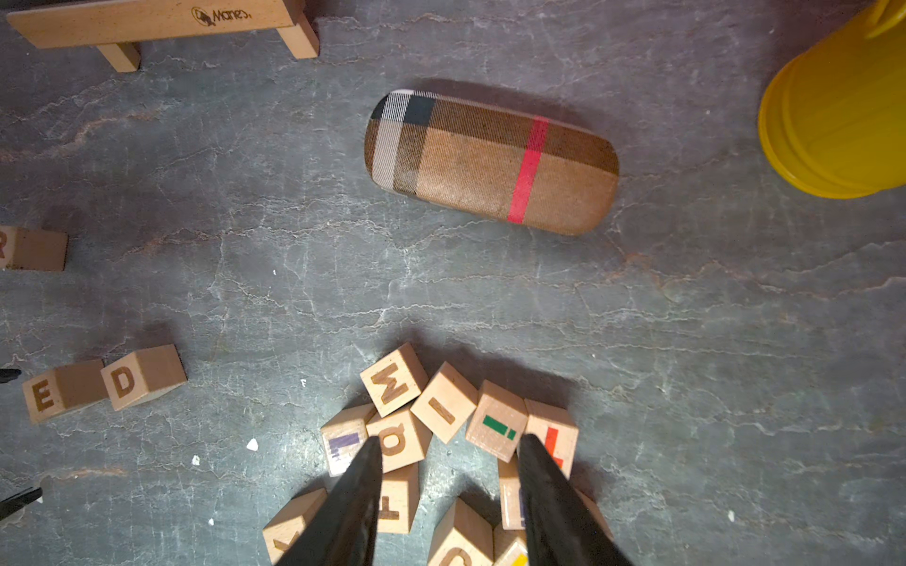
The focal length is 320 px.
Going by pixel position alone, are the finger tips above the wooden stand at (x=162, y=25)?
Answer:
no
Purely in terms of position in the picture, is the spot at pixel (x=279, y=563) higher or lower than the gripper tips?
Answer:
lower
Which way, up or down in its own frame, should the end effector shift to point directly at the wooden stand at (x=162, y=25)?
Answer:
up
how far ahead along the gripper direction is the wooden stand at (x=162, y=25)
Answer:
18.7 centimetres
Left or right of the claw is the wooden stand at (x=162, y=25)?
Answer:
left
